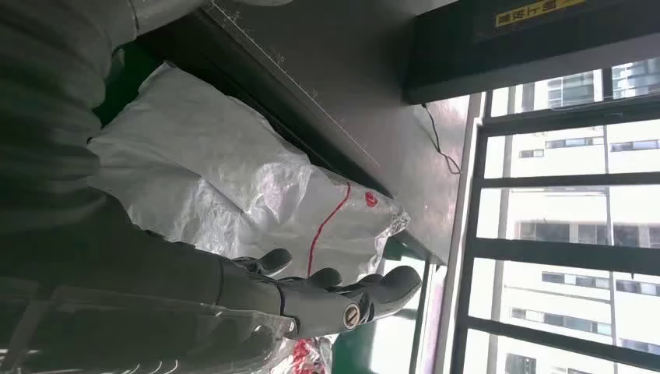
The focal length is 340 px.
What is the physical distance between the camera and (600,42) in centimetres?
30.9

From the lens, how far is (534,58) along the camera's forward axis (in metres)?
0.343

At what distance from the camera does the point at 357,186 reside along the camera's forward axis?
37.7 centimetres

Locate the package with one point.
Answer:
[234,187]
